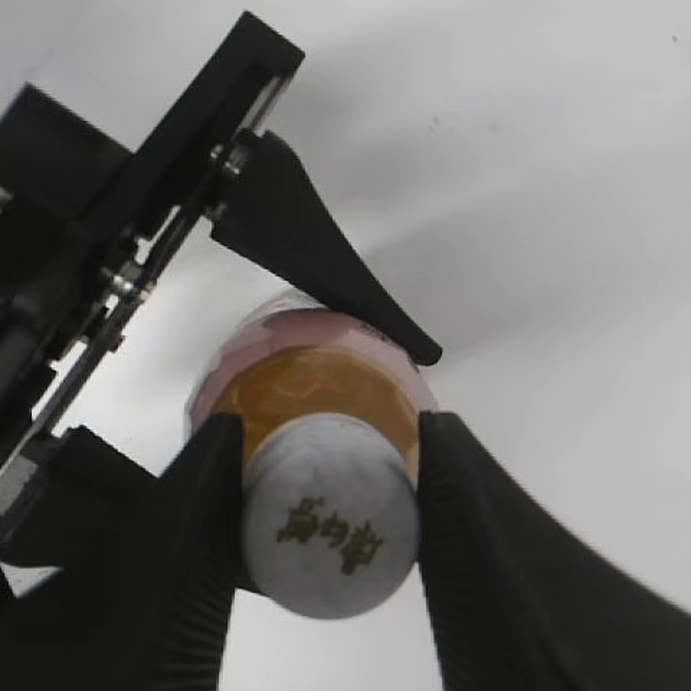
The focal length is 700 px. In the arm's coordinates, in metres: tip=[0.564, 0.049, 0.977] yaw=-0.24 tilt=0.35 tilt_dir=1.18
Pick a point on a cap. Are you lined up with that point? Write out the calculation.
Cap: at (333, 514)
Where the gripper would land: (333, 466)
Offset right in the picture ≈ -0.001 m
Offset up in the picture ≈ -0.004 m
Picture right, in the arm's axes = (cos(yaw), sin(yaw)) = (cos(-0.24), sin(-0.24)) = (0.971, -0.238)
Picture up, in the arm's axes = (-sin(yaw), cos(yaw)) = (0.238, 0.971)
Move = offset right · picture right + offset up · picture up = -0.001 · (0.971, -0.238) + (-0.004) · (0.238, 0.971) = (-0.002, -0.004) m
Goal = tip + move = (0.564, 0.049) + (-0.002, -0.004) = (0.562, 0.045) m
Distance to move = √((-0.002)² + (-0.004)²) = 0.004 m
Lined up (within 0.02 m)? 0.004 < 0.02, so yes
